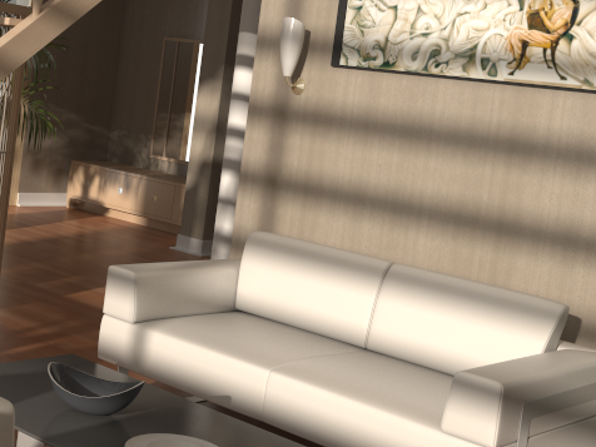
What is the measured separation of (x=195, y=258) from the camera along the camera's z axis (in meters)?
8.56

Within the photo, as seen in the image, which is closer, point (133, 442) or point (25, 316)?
point (133, 442)

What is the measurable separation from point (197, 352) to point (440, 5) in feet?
6.02

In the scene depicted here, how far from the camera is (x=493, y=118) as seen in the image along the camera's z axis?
15.4 ft

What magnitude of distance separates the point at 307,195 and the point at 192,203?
3628mm

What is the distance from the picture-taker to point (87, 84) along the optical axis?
10.5 metres

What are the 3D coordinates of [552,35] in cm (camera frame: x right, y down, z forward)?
(101, -75, 451)

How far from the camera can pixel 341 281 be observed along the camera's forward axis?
181 inches

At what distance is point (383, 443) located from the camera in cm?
371

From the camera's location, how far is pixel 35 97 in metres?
10.1

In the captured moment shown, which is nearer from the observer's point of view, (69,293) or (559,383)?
(559,383)

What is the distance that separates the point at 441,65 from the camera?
4.81 m

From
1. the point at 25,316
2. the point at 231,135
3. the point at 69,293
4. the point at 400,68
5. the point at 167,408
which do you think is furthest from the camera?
the point at 231,135

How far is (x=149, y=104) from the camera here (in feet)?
34.7

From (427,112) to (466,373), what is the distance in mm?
1637

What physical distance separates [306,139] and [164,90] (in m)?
5.38

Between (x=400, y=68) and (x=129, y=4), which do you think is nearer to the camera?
(x=400, y=68)

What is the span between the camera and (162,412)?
3.59 meters

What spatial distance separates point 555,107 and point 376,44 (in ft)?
2.92

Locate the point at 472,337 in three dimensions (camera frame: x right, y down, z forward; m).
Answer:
(0.64, 0.41, 4.22)

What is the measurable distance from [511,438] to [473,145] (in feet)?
5.06

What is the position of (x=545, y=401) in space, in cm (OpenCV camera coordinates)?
(78, 56, 370)

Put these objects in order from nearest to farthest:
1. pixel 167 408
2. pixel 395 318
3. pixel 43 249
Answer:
pixel 167 408, pixel 395 318, pixel 43 249
